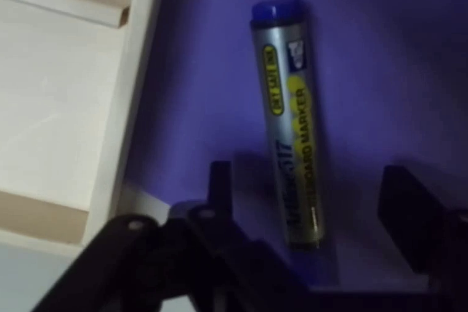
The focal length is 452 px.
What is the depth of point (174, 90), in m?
0.172
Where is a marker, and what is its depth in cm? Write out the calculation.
Pixel: (290, 112)
Edge pixels: (278, 0), (300, 248)
Size in the image = √((300 - 278)² + (248 - 0)²) = 249 px
Physical size ≈ 9.2 cm
Depth = focal length × physical size / size in the image = 452 × 9.2 / 249 = 16.7 cm
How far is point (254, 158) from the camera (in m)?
0.181
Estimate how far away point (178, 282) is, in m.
0.119
